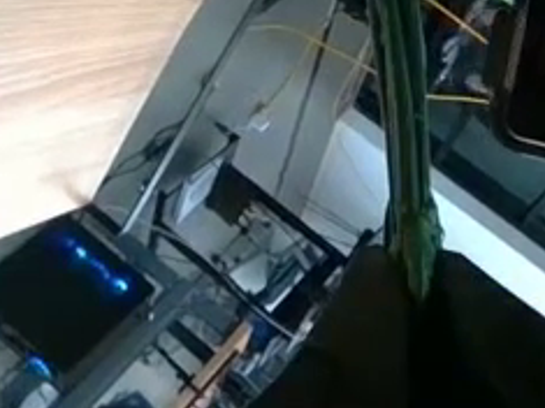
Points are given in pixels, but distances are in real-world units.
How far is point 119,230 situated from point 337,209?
190.6cm

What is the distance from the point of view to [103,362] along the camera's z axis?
2.940 metres

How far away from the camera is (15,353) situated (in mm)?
3119

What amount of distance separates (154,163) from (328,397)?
3420 millimetres

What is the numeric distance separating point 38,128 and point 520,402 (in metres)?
0.364

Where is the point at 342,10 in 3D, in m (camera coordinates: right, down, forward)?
(0.385, -1.056, 4.016)

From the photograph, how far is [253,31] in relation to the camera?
333.0cm

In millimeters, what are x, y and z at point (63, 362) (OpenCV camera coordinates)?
(-721, 552, 2778)

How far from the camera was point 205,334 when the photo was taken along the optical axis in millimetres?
3450

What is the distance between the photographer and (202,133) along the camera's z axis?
3693 millimetres

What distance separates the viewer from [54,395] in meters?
3.050

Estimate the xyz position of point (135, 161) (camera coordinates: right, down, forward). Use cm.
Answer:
(-56.6, -18.8, 325.5)

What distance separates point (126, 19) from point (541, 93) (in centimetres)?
26.9

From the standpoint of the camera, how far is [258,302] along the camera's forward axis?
3543 mm

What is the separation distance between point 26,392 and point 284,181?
2.447 metres

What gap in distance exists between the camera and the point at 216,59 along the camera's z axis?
3.208 meters

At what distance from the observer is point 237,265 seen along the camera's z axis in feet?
13.122
